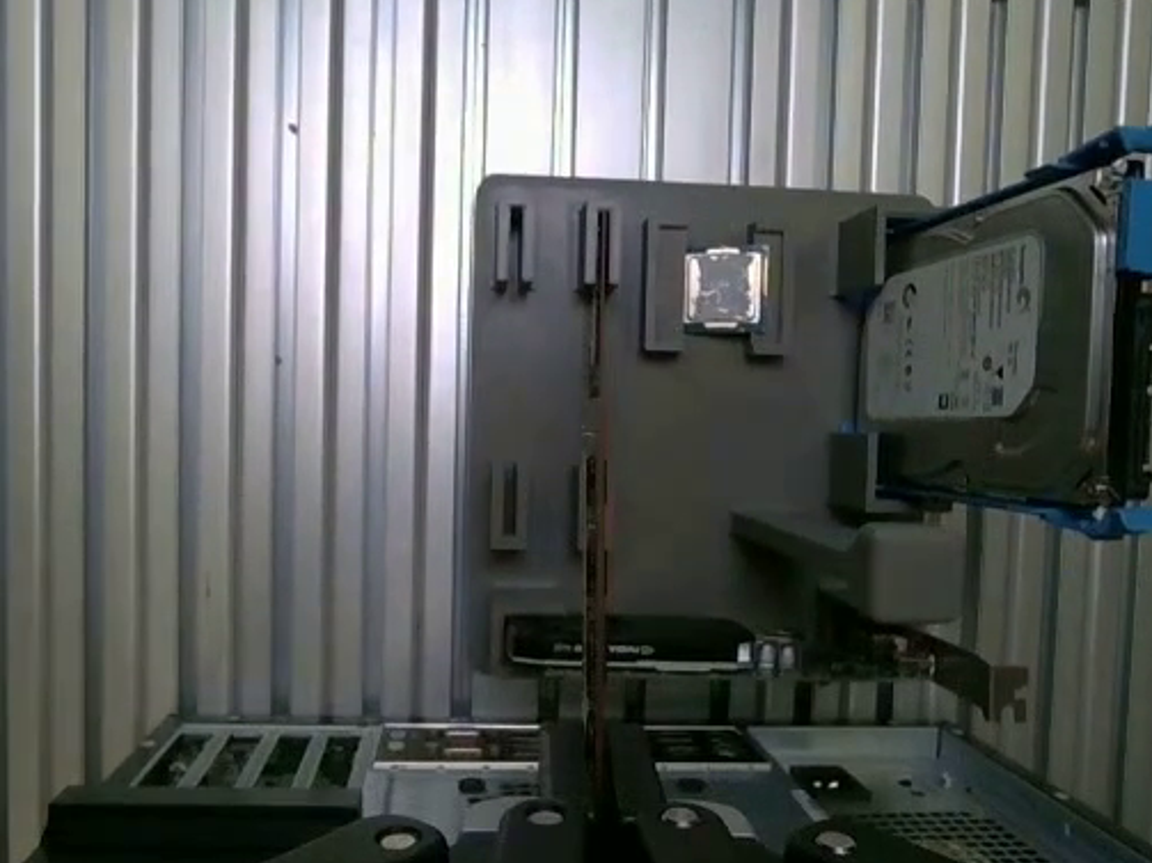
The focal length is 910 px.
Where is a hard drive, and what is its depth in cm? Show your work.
Position in the image: (1008, 344)
Endpoints: (1001, 497), (1020, 200)
Size in the image = √((1020 - 1001)² + (497 - 200)²) = 298 px
Real size ≈ 9.6 cm
Distance = focal length · real size / size in the image = 910 · 9.6 / 298 = 29.3 cm
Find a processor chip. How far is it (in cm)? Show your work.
Position in the image: (727, 275)
Endpoints: (724, 248), (724, 333)
Size in the image = 333 - 248 = 85 px
Real size ≈ 3.6 cm
Distance = focal length · real size / size in the image = 910 · 3.6 / 85 = 38.5 cm
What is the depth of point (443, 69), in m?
0.385
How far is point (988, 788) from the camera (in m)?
0.370
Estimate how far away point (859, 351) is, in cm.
39.5
